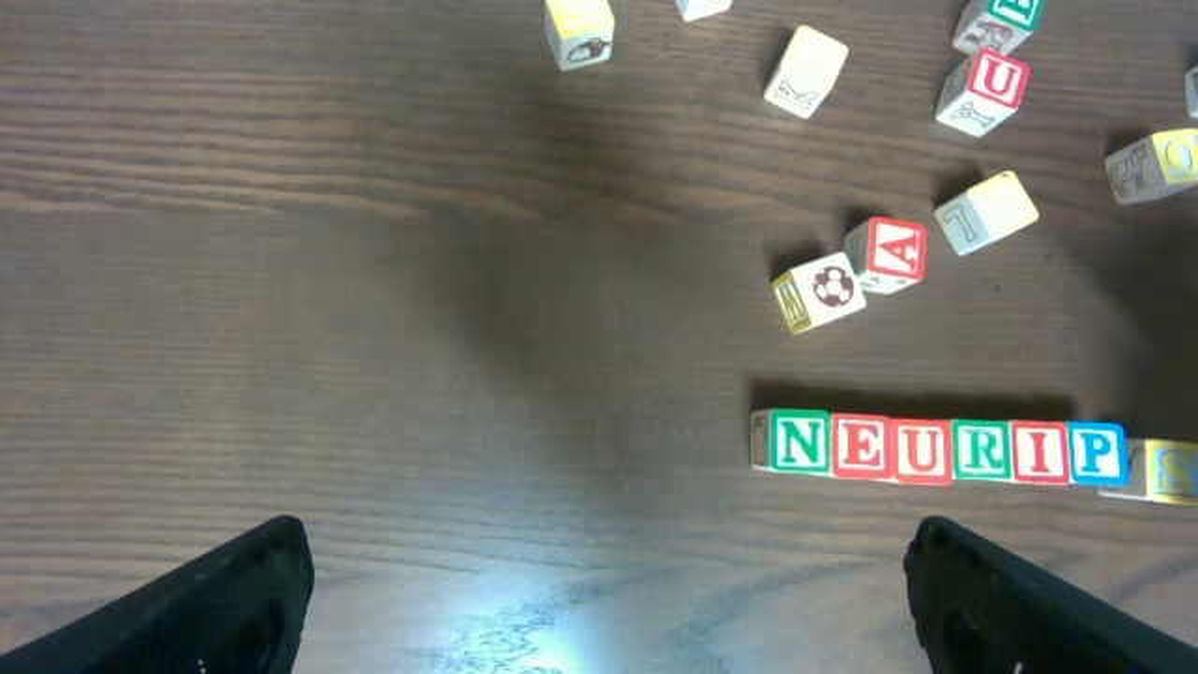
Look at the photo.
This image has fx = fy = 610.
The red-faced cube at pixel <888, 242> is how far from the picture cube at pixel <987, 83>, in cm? 11.1 cm
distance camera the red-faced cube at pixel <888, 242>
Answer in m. 0.305 m
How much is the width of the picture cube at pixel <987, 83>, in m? 0.041 m
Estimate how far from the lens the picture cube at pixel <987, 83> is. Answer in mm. 324 mm
